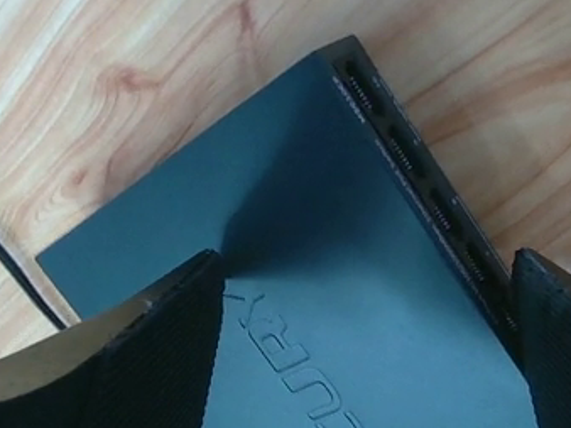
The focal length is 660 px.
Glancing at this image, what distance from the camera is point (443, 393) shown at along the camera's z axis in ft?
0.469

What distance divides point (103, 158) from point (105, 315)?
8.8cm

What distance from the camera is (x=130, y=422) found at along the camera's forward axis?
0.324 ft

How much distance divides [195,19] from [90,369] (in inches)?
3.90

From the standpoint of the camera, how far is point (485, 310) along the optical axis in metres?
0.132

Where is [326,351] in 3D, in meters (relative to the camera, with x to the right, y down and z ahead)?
(0.010, 0.031, 0.151)

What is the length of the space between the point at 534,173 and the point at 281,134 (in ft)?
0.188

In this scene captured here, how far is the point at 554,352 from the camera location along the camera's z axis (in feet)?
0.371

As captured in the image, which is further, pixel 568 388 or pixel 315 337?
pixel 315 337

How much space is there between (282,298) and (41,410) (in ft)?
0.263

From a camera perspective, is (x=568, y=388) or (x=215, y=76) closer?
(x=568, y=388)

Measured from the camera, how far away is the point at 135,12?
167 millimetres

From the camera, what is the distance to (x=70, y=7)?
0.574 feet

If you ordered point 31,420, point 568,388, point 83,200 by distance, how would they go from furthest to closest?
point 83,200 → point 568,388 → point 31,420

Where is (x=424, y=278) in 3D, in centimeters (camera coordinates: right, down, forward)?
(2.9, 1.3, 13.4)

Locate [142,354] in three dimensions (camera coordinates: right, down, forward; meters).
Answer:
(-0.021, 0.021, 0.103)

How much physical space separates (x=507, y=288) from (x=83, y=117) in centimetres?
12.2

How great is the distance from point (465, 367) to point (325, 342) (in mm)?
32

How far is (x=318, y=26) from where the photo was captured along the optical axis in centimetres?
14.9

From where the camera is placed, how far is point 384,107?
5.47 inches

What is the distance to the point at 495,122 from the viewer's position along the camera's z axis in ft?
0.460

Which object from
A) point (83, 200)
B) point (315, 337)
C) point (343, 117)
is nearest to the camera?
point (343, 117)

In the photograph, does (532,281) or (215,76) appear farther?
(215,76)
